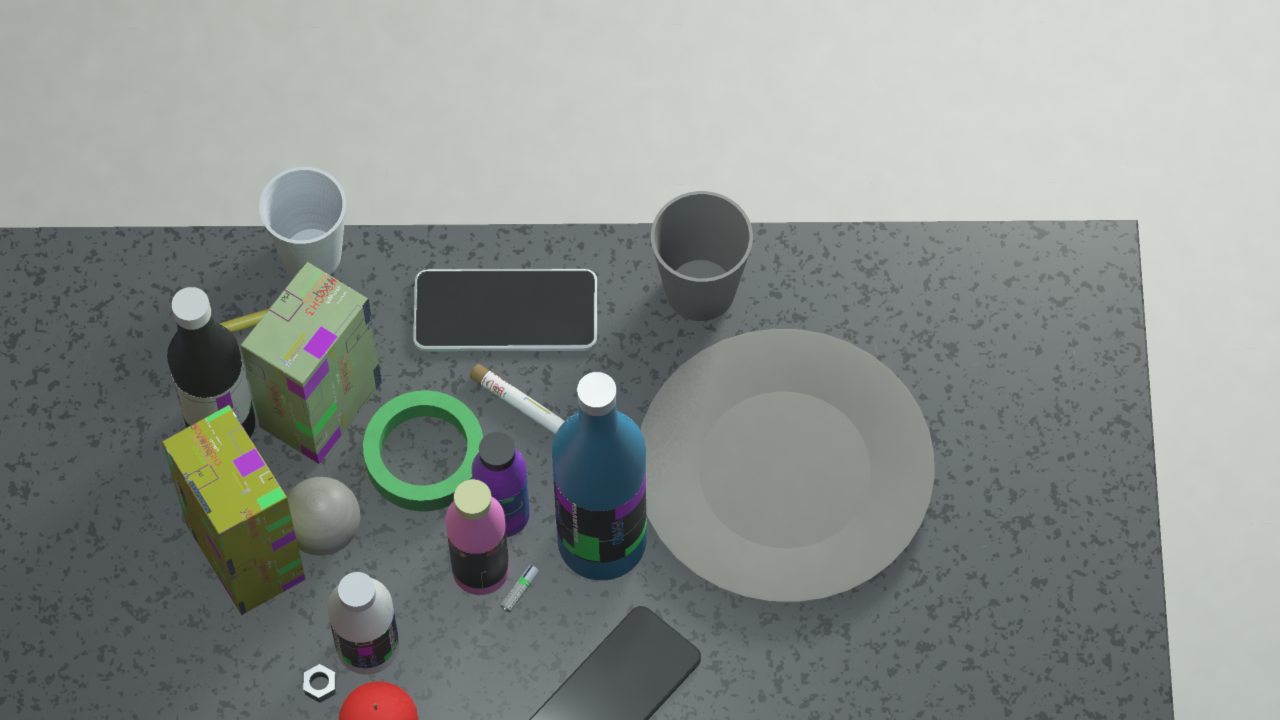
The vector from the bottle @ 599,485 to the cup @ 305,218 has a length of 1.5 feet.
The cup @ 305,218 appears at a camera distance of 10.6 feet.
Between pixel 136,165 and the bottle @ 599,485, the one that lies farther from the camera is pixel 136,165.
Along the camera's viewing axis, pixel 278,548 is 9.9 feet out.
